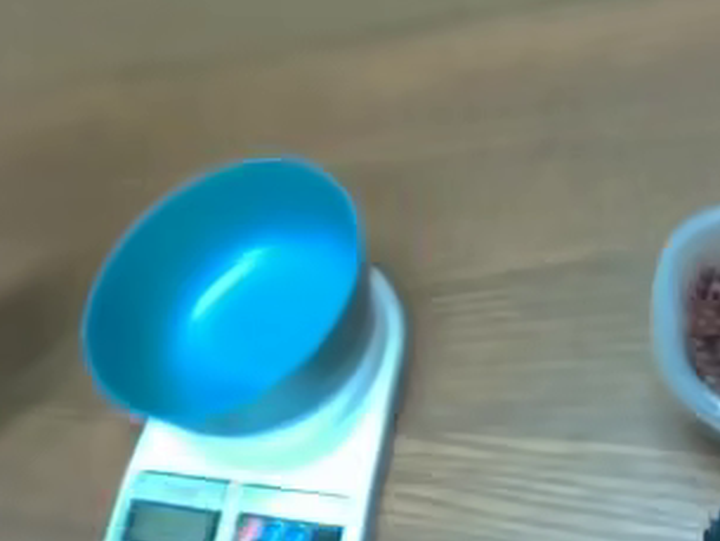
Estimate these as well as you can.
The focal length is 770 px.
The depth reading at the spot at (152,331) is 46.3 centimetres.
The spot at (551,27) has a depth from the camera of 60.0 centimetres.
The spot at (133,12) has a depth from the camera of 71.4 centimetres.
